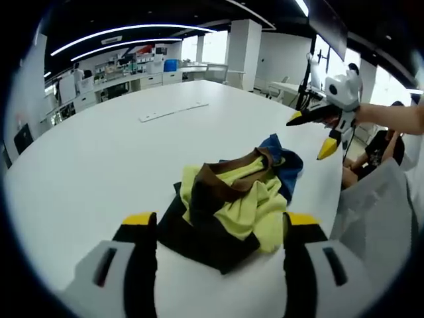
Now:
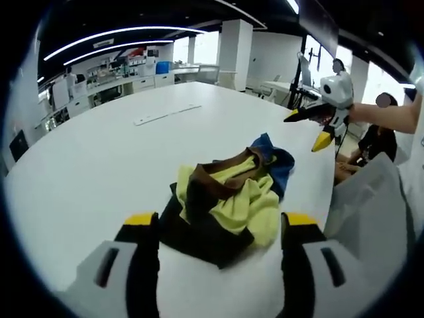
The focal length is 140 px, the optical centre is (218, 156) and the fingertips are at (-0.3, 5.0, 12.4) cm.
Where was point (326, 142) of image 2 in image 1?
[333, 148]
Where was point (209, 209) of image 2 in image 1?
[214, 211]
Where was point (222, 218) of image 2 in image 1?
[228, 222]
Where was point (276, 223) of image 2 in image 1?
[280, 225]
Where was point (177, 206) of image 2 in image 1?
[180, 207]
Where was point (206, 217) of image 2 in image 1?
[210, 220]
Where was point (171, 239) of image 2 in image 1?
[173, 242]
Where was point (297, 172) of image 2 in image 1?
[305, 175]
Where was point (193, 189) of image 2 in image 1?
[198, 190]
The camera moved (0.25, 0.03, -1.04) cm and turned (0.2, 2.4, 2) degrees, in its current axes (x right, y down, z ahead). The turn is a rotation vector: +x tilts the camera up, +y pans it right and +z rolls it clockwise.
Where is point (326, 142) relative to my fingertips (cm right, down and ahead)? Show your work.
Match in image 1: (333, 148)
Lens distortion: too large to triangulate
Estimated depth: about 18.0 cm
Right of the camera: about 18.1 cm
Down from the camera: about -2.3 cm
From the fingertips = (right, down, depth) - fingertips = (18.1, -2.3, 18.0) - (-0.3, 5.0, 12.4) = (18.4, -7.3, 5.6) cm
If I closed now, would that point be between the fingertips? no
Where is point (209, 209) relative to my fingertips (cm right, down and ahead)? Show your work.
Match in image 1: (214, 211)
Lens distortion: small
Without the rotation = (214, 211) rotated by (-0.2, -2.4, -2) degrees = (210, 212)
Parallax in y = 212 - 209 = 3 px, too small to triangulate
Estimated depth: about 16.7 cm
Right of the camera: about -1.1 cm
Down from the camera: about 6.6 cm
From the fingertips = (right, down, depth) - fingertips = (-1.1, 6.6, 16.7) - (-0.3, 5.0, 12.4) = (-0.8, 1.6, 4.3) cm
If I closed now, would that point be between the fingertips? no
